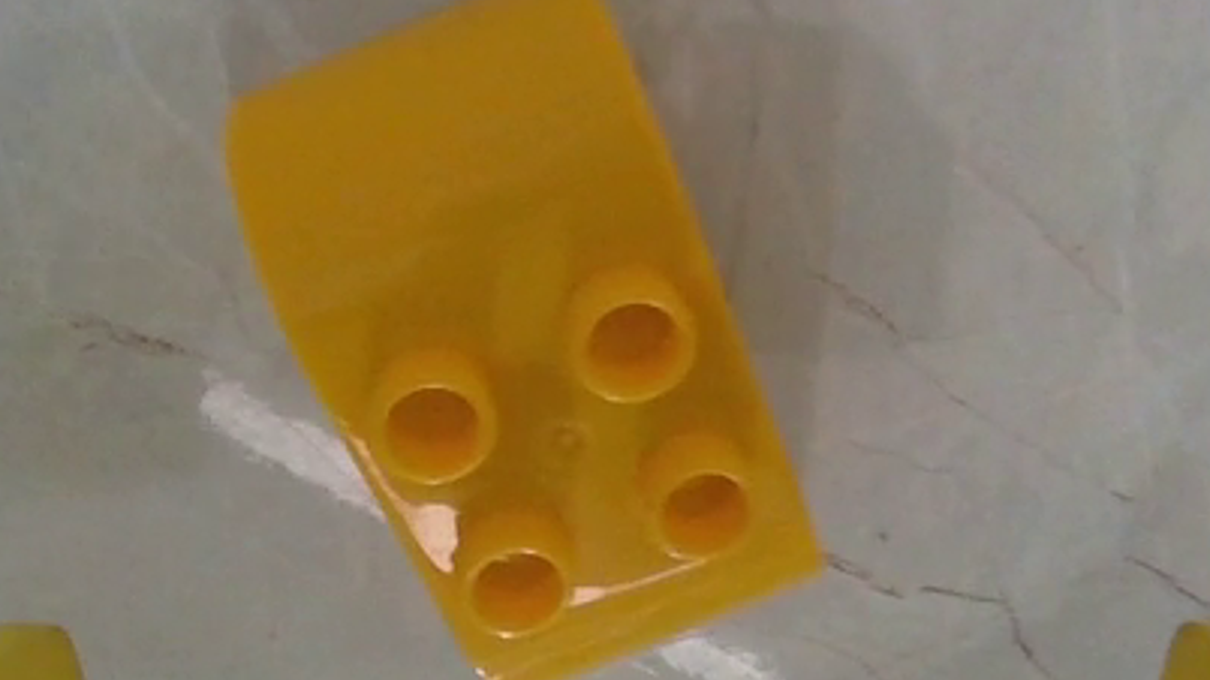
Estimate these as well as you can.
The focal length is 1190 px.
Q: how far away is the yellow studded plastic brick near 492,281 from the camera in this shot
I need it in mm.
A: Depth: 88 millimeters.
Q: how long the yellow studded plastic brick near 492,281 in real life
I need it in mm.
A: close to 59 millimeters
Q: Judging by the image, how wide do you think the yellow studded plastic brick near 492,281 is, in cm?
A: roughly 3.0 centimeters
